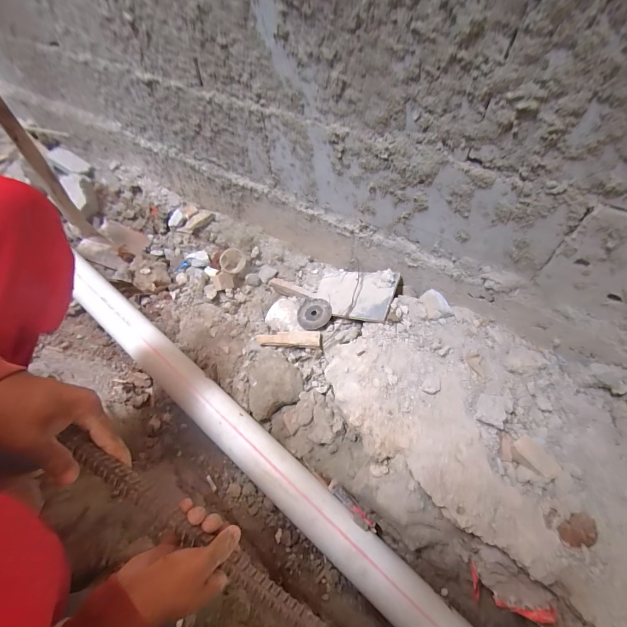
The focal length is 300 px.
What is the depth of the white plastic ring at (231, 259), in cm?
88.2
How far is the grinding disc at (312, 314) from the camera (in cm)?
75.2
